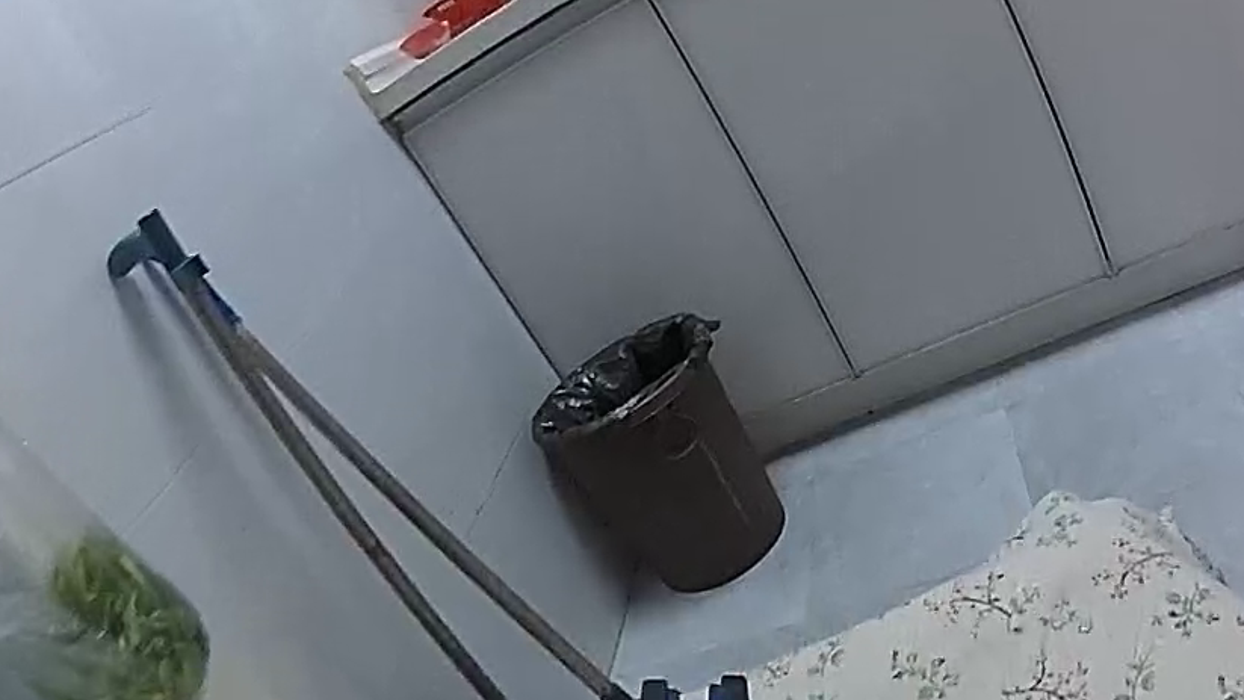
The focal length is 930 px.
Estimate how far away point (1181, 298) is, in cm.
120.2
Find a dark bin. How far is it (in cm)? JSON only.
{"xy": [638, 428], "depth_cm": 112.1}
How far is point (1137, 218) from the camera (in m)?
1.137
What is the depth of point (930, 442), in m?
1.271
